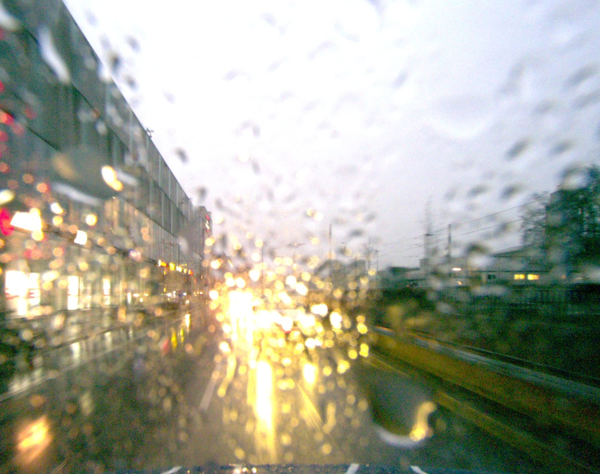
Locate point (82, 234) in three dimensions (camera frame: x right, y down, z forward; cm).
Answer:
(-1314, -30, 1899)

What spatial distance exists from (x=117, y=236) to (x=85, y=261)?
7.35 metres

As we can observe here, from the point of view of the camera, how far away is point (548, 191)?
56.6 metres

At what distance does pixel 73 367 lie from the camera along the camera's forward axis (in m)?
6.71

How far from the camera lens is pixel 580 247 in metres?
57.9

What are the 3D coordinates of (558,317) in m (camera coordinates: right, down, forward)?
(8.70, 2.91, 13.34)

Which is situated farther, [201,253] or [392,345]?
[201,253]

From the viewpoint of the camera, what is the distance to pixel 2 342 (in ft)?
26.1

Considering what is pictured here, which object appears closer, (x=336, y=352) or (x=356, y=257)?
(x=336, y=352)

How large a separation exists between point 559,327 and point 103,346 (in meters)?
16.3

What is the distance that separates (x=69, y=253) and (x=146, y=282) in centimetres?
1493

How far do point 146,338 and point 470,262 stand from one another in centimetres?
7857

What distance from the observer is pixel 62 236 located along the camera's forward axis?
1706cm

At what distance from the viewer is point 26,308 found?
13.9 meters

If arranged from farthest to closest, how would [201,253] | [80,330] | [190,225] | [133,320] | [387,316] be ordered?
1. [201,253]
2. [190,225]
3. [133,320]
4. [80,330]
5. [387,316]

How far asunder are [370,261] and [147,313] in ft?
61.1

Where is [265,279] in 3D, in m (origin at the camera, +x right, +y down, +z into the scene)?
(-1.10, 1.28, 10.27)

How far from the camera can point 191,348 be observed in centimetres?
928

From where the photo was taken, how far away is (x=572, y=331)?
10.3 m

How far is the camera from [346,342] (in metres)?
9.68

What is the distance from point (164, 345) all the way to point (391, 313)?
260 inches

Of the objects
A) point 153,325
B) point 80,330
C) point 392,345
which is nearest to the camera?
point 392,345

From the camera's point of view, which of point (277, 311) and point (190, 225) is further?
point (190, 225)
